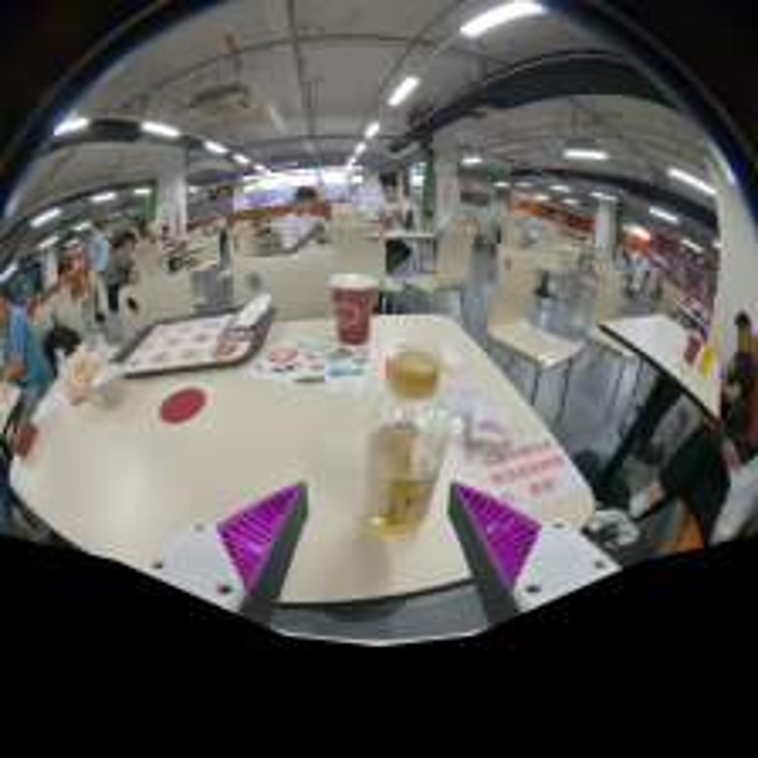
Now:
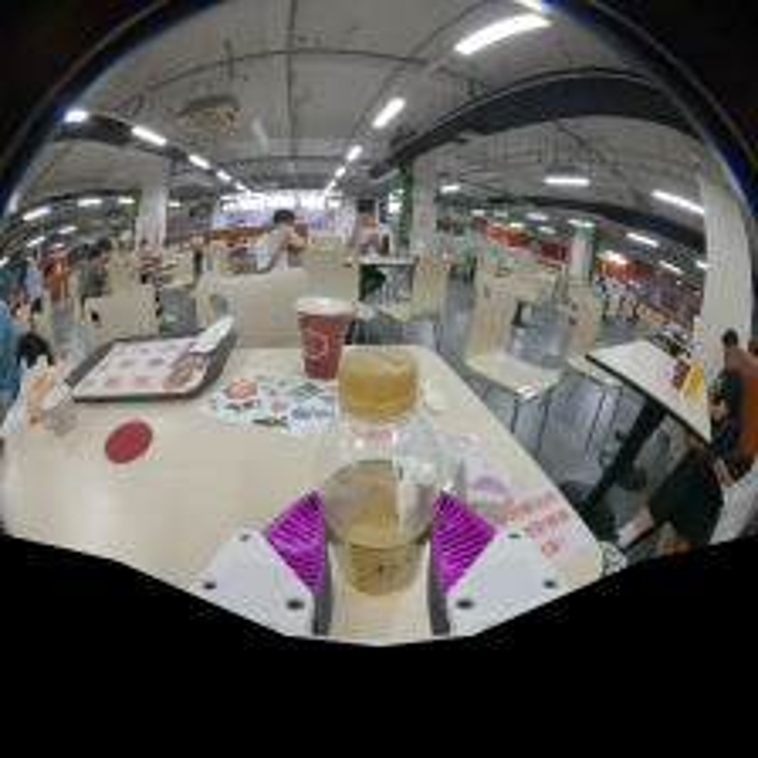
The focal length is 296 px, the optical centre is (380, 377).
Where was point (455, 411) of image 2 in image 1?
[468, 370]
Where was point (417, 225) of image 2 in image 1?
[441, 197]
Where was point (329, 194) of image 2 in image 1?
[351, 170]
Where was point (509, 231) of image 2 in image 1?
[534, 203]
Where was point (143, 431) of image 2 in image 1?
[197, 395]
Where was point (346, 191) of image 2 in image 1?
[368, 166]
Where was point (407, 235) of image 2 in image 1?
[431, 208]
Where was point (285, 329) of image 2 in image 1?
[318, 302]
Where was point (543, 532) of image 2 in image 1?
[538, 473]
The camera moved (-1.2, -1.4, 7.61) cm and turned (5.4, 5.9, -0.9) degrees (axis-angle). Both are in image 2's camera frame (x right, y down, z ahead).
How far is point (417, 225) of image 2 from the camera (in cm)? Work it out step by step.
Same point in image 1: (441, 197)
Lens distortion: too large to triangulate
Estimated depth ≈ 617.8 cm
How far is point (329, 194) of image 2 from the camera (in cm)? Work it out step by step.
Same point in image 1: (351, 170)
Lens distortion: too large to triangulate
Estimated depth ≈ 660.9 cm
